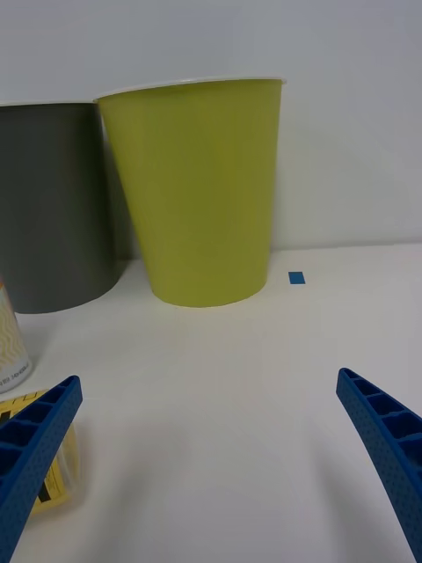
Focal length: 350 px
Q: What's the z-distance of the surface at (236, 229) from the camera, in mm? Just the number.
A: 366
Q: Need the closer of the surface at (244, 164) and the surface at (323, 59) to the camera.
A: surface at (244, 164)
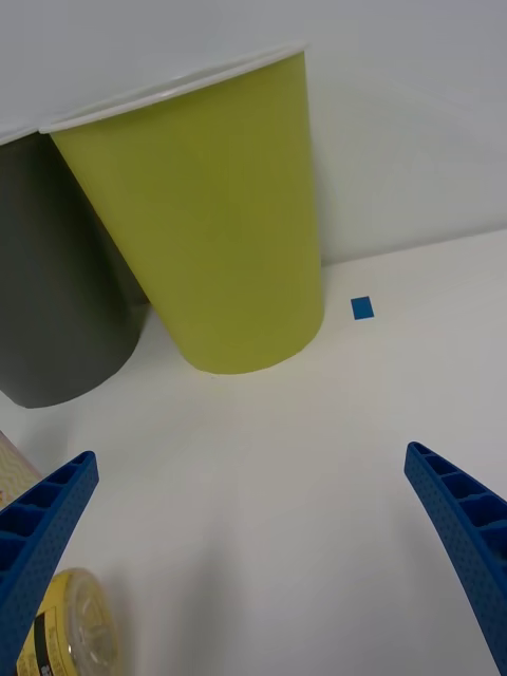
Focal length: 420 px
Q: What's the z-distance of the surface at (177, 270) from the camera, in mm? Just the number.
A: 313
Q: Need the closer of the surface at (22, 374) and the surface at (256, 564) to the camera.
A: surface at (256, 564)
